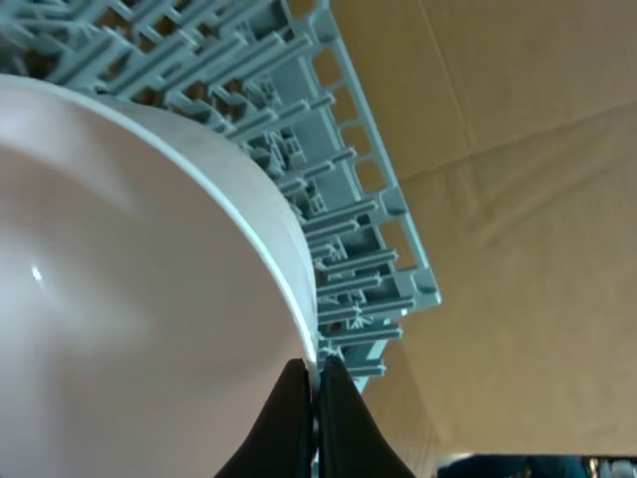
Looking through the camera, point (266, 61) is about 15 in away.
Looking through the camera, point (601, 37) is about 16 in away.
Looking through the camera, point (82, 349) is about 6 in away.
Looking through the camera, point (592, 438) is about 22 in away.
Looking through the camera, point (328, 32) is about 16 in away.
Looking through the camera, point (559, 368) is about 21 in away.
